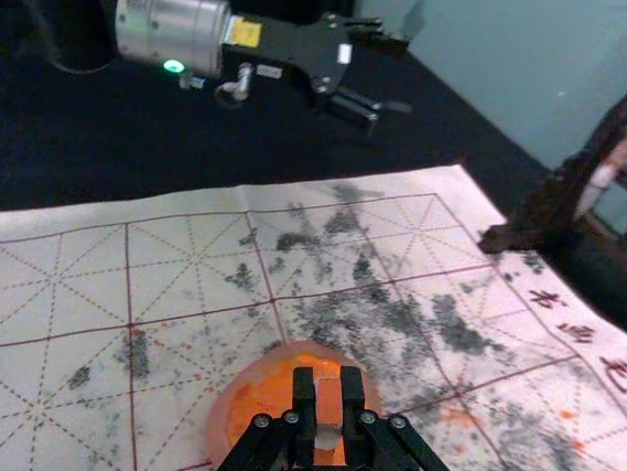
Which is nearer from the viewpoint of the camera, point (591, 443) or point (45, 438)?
point (45, 438)

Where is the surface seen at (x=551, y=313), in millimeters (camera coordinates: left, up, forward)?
(-187, -62, 341)

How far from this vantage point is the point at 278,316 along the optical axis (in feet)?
1.011

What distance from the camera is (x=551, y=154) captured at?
49.7cm

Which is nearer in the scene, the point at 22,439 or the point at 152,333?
the point at 22,439

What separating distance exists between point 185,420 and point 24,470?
0.082 metres

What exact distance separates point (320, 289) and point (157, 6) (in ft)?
0.771

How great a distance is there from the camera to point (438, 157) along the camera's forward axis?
0.495m

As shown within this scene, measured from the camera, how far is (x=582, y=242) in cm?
40.7

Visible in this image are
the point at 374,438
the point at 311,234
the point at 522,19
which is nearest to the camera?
the point at 374,438

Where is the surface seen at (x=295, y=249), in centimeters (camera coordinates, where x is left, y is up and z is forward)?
(1.5, -1.2, 35.9)

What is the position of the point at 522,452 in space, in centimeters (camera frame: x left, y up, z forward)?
(-12.2, -12.7, 25.2)

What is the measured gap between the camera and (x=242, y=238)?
35.8cm

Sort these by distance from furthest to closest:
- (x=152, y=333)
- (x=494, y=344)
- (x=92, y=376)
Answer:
(x=494, y=344) > (x=152, y=333) > (x=92, y=376)

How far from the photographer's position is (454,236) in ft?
1.303

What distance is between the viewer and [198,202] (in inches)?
15.11

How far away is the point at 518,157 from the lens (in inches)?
20.27

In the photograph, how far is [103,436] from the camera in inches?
9.22

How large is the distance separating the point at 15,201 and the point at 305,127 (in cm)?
29.8

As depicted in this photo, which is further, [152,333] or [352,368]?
[152,333]

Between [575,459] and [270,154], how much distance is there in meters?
0.355

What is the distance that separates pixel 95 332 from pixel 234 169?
20.7 centimetres

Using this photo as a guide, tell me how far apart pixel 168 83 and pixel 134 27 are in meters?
0.242
